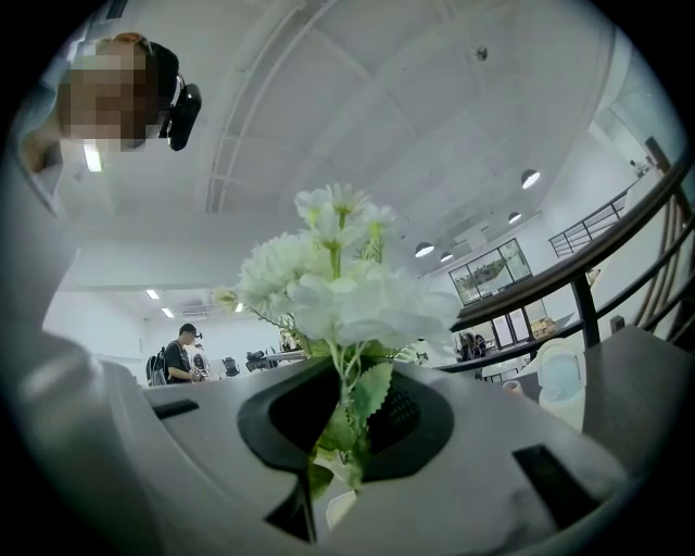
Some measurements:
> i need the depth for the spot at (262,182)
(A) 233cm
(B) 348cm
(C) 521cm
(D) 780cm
A
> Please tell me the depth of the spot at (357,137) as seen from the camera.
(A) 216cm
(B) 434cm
A
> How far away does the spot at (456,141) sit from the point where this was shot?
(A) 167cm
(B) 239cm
B
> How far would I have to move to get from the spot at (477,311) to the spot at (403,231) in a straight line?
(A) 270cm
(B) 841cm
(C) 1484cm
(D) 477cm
D
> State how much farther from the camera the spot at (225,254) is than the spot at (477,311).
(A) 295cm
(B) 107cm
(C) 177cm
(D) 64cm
C
